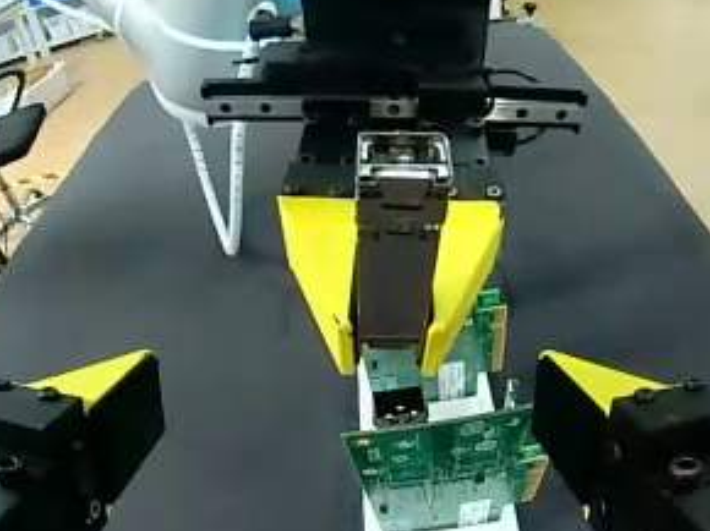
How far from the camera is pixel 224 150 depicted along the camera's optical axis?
0.567m

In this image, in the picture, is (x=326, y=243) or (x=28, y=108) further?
(x=28, y=108)

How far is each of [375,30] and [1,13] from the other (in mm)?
4012

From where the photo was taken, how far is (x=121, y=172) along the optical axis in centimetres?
58.7

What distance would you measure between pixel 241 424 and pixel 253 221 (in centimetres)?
21.1

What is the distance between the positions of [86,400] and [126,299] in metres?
0.377

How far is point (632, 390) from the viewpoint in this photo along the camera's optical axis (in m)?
0.082

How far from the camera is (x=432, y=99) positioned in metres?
0.163

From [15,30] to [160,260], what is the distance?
481.6cm

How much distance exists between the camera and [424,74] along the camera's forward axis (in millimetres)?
163

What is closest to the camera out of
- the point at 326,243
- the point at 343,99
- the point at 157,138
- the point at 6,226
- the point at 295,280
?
the point at 326,243

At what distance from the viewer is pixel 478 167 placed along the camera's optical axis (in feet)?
0.524

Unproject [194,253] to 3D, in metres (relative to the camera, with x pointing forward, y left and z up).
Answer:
(0.453, 0.144, 0.008)

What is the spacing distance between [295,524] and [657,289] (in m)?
0.285

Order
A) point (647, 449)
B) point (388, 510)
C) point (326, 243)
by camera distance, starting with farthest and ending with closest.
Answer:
point (388, 510), point (326, 243), point (647, 449)

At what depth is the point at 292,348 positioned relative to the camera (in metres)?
0.360

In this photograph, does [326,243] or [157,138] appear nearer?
[326,243]

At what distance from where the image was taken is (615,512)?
7.1 centimetres

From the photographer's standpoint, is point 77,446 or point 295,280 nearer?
point 77,446

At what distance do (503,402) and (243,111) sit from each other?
0.228m

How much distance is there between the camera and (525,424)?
0.481 feet

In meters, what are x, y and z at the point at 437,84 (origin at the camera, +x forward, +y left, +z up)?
(0.161, -0.027, 0.059)

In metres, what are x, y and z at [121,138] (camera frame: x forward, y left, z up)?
(0.658, 0.329, 0.168)
